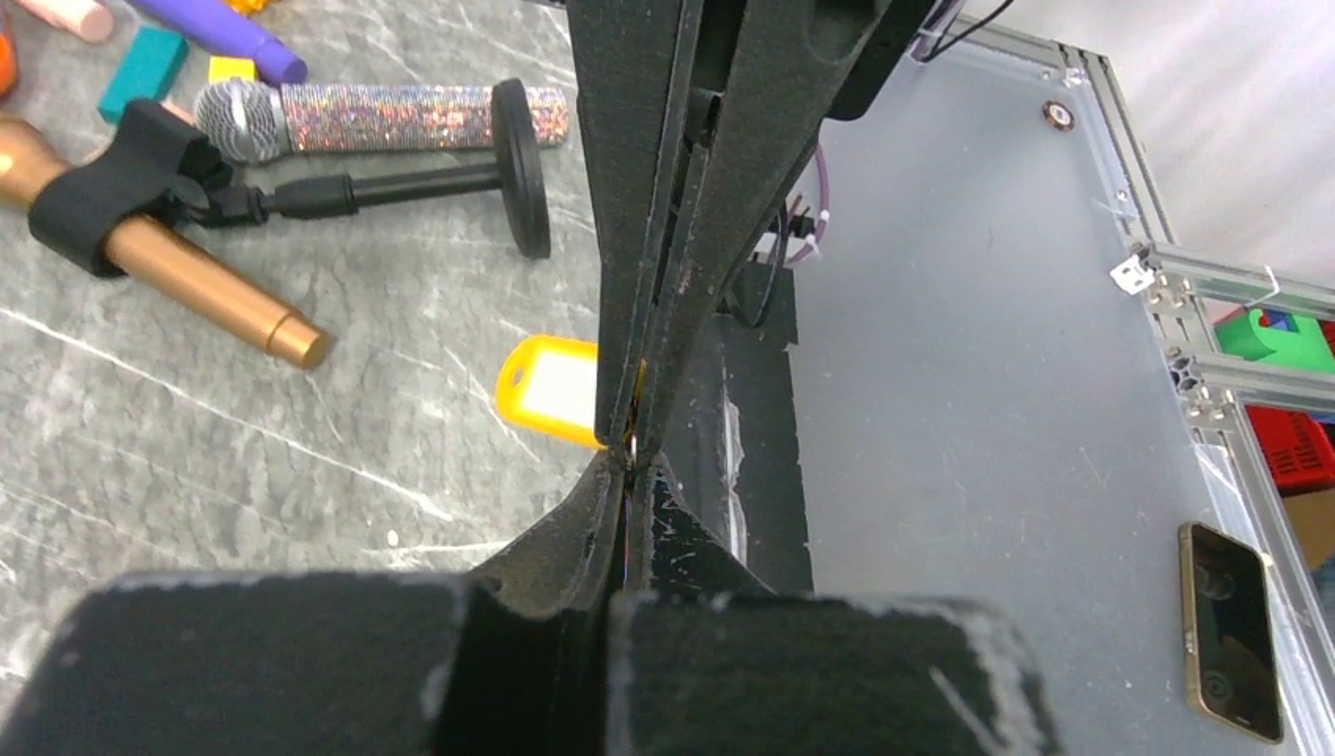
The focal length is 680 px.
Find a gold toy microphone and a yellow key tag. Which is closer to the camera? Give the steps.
Gold toy microphone: pixel (114, 240), depth: about 36.3 cm
Yellow key tag: pixel (548, 374), depth: about 15.0 cm
Depths: 15.0 < 36.3
Answer: yellow key tag
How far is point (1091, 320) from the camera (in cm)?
61.3
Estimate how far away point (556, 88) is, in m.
0.49
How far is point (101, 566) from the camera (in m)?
0.33
